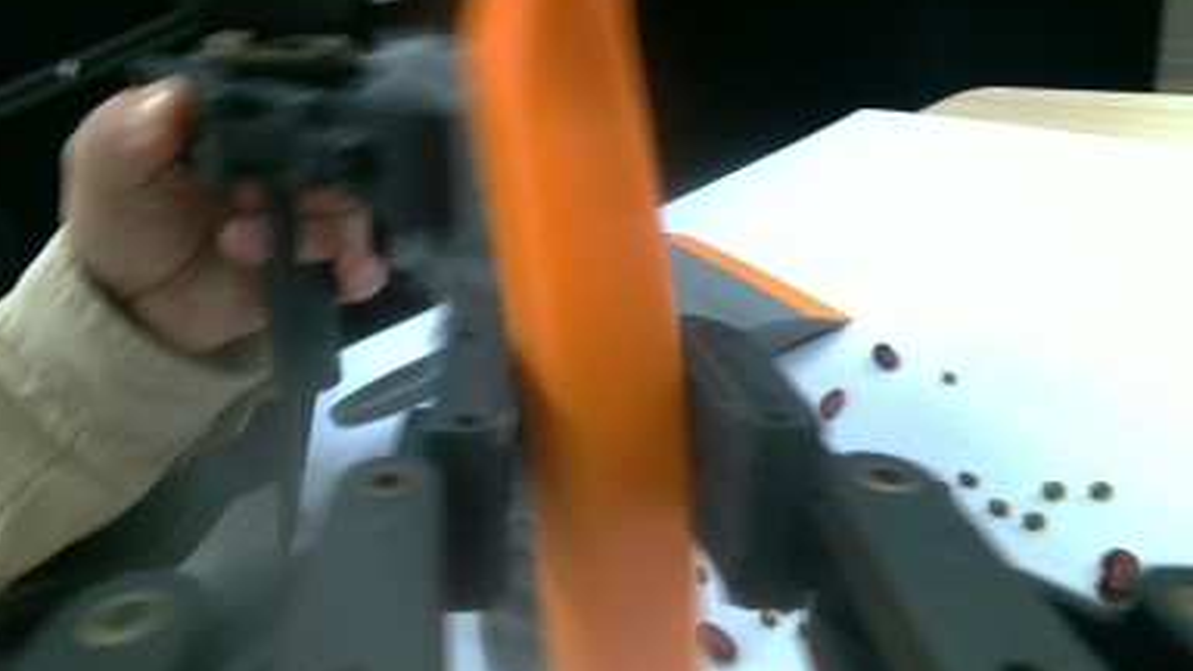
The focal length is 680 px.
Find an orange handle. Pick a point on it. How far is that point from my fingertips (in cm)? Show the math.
Where the fingertips would meet: at (586, 370), depth ≈ 11.2 cm
Orange handle: at (554, 76), depth ≈ 8.7 cm
Ahead = object depth − fingertip depth = 8.7 − 11.2 = -2.5 cm
Right of the fingertips ≈ -0.6 cm
Down from the fingertips ≈ -3.9 cm
Distance = √(ahead² + right² + down²) = √((-2.5)² + (-0.6)² + (-3.9)²) = 4.7 cm
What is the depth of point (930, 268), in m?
0.33
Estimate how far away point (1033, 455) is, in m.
0.22
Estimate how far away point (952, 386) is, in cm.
26.1
